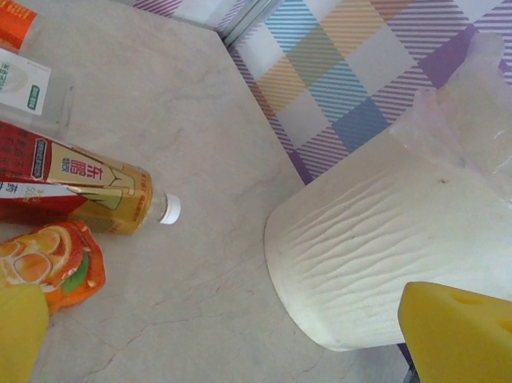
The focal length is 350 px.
Determine the left-right offset of the thin liner at <476, 124> from the fingertips. (Unit: metres) Answer: 0.225 m right
Where along the depth axis is the red-label bottle at <55, 186>, counting from the camera in metres? Answer: approx. 0.257 m
How far does the arm still need to advance before the fingertips are even with the orange pack at <28, 266> in metres? Answer: approx. 0.103 m
The orange pack at <28, 266> left of the gripper? Answer: yep
remaining fingertip advance to the thin liner at <476, 124> in metres? Answer: approx. 0.224 m
